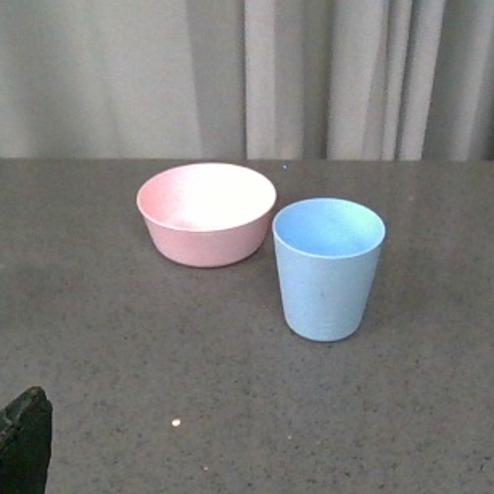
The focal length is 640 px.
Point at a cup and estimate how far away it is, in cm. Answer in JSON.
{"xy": [330, 238], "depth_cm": 48.8}
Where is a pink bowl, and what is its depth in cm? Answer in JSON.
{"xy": [205, 211], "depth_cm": 61.9}
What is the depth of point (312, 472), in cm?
37.2
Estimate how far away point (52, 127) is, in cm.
75.0
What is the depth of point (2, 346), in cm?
46.8
